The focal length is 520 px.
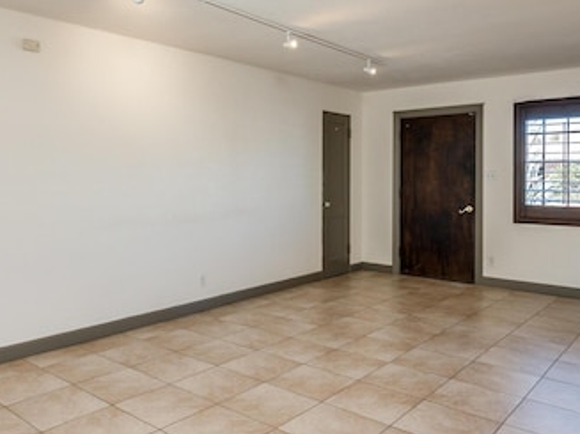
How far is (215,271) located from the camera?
556 centimetres

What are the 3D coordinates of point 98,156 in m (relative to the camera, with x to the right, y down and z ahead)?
(-1.66, -0.52, 4.30)

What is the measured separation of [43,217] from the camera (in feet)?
13.0

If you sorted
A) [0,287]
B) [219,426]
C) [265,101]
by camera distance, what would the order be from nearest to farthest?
1. [219,426]
2. [0,287]
3. [265,101]

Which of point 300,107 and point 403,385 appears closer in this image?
point 403,385

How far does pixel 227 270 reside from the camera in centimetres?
571

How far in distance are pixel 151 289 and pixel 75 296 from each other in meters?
0.80

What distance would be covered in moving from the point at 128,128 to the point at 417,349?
311 cm

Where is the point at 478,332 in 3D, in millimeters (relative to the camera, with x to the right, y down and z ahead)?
(1668, 1022, 5014)

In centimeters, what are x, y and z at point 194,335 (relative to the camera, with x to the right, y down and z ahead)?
(-87, 105, 466)

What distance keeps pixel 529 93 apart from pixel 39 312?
5872 mm

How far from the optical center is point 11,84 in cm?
367

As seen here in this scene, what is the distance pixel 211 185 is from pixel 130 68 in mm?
1496

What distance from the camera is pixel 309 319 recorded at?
5.27 metres

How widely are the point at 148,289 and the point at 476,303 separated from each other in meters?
3.60

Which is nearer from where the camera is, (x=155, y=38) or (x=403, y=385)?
(x=403, y=385)

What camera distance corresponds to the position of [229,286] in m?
5.75

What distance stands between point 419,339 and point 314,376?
131 cm

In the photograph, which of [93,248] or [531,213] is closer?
[93,248]

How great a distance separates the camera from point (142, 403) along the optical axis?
328cm

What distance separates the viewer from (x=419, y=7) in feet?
12.7

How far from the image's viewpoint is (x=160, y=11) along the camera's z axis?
3.72 meters

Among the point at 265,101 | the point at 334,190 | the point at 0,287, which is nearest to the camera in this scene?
the point at 0,287
